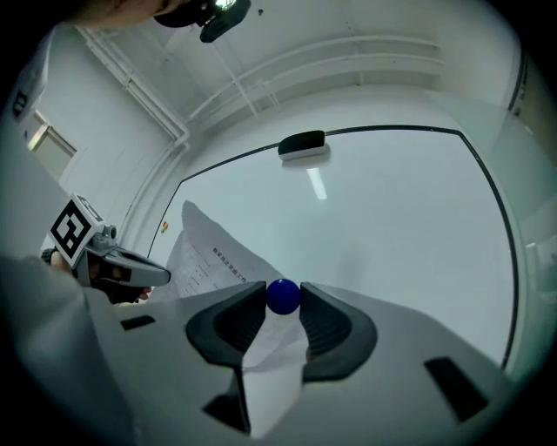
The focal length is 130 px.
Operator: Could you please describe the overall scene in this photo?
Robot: A wide, fisheye view looks past a gripper with dark jaws toward a large whiteboard with a black border, with a small blue round object between the jaw tips. A sheet of printed paper is in front of the board, and another device with a black-and-white square marker is on the left. Pale walls and pipes are visible around the board.
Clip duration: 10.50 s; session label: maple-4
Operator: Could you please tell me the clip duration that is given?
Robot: 10.50 s
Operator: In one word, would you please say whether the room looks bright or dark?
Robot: Bright
Operator: Report the depth value at the surface at (278, 308). Reply in plain English.
Robot: It's roughly 10.1 cm from the lens.
Operator: Depth estimate for the surface at (291, 275), please. Reply in plain English.
Robot: It's roughly 19.1 cm from the lens.
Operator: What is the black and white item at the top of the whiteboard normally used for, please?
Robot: Wiping the whiteboard clean
Operator: which one closer to camera, the surface at (276, 166) or the blue magnet at (283, 296)? Reply in plain English.
Robot: The blue magnet at (283, 296) sits closer.
Operator: How far is the surface at (278, 308) from the blue magnet at (283, 296)? Reply in plain English.
Robot: Around 1.2 cm, point to point.
